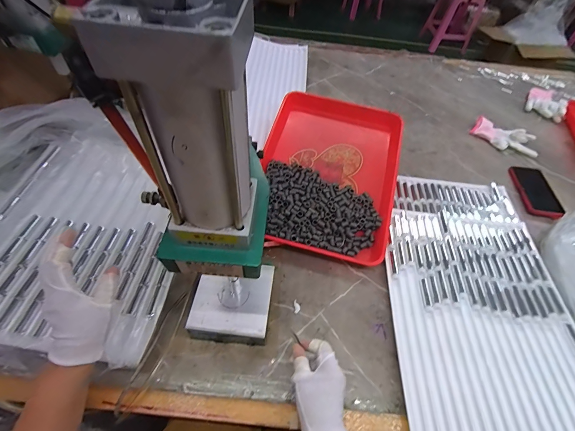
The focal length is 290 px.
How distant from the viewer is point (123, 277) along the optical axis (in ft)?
1.549

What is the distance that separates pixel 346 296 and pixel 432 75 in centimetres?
94.7

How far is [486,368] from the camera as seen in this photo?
458 millimetres

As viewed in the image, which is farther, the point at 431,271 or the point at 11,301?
the point at 431,271

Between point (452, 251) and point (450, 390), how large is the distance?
256 mm

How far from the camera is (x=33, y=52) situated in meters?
0.532

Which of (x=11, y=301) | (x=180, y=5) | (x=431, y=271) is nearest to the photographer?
(x=180, y=5)

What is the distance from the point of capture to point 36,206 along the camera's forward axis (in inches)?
21.34

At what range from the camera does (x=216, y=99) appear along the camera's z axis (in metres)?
0.162

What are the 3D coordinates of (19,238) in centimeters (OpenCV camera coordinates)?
(-46.1, 3.9, 49.4)

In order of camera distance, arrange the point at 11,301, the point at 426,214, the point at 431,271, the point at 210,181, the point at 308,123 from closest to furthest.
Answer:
the point at 210,181 < the point at 11,301 < the point at 431,271 < the point at 426,214 < the point at 308,123

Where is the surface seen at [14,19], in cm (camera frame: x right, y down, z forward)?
(-47.0, -33.8, 49.5)

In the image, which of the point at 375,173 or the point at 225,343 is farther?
the point at 375,173

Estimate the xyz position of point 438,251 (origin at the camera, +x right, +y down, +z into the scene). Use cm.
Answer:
(30.4, 7.4, 57.9)

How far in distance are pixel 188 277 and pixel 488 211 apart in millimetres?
656

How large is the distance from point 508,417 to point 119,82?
613 mm

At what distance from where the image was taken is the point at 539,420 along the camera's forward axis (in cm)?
41.9

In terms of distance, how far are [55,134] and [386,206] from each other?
0.733 meters

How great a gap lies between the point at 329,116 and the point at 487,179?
45.2 cm

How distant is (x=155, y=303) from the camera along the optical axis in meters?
0.451

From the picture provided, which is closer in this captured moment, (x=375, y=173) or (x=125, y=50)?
(x=125, y=50)

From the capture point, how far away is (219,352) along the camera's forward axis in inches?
18.09

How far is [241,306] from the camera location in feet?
1.511
